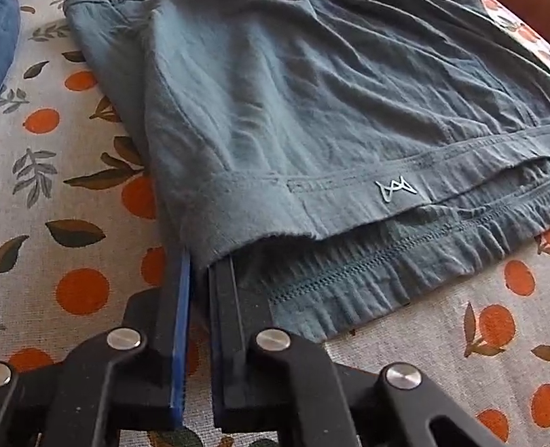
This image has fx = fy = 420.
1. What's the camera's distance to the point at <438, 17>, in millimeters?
about 315 mm
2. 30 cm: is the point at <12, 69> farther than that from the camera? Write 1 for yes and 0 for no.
0
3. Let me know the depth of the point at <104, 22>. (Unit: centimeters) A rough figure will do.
about 25 cm
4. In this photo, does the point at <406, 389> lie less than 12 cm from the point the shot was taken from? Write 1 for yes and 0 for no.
1
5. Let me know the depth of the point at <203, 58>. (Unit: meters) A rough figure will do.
about 0.23 m
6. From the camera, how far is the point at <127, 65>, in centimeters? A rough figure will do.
about 22 cm
